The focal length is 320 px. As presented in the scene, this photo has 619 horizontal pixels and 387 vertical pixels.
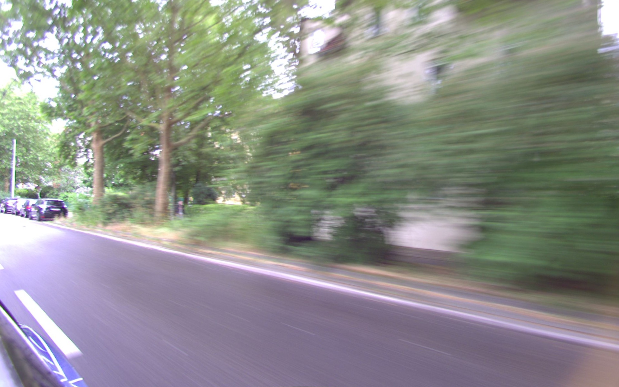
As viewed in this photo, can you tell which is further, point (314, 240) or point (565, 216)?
point (314, 240)

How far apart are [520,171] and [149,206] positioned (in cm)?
1410

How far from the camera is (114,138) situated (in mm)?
21851

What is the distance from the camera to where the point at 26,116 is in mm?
43240

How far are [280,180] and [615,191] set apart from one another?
479 centimetres

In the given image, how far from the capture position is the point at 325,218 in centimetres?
601

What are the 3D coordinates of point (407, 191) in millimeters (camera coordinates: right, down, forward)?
(1513, -9, 4715)

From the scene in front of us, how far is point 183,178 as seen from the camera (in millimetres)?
23407

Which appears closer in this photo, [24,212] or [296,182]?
[296,182]

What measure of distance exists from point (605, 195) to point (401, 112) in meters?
2.61

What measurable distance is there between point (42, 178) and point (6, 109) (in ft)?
31.8

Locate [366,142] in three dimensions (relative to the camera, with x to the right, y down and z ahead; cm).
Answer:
(100, -79, 522)

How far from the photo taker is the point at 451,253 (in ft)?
33.8

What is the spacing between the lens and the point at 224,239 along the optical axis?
9.12 metres

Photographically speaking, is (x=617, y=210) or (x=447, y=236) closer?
(x=617, y=210)

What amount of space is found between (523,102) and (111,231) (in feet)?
46.5

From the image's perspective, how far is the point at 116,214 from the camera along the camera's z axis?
45.5 feet

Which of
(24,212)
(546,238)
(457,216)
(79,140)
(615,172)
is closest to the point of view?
(615,172)

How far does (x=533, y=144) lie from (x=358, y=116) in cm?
216

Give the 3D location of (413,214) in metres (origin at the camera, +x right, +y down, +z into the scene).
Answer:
(1.55, 0.31, 4.60)

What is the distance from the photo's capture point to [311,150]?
5.54 meters

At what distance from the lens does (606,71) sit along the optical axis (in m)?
3.36

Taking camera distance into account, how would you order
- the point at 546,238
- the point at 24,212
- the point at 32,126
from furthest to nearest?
the point at 32,126 → the point at 24,212 → the point at 546,238
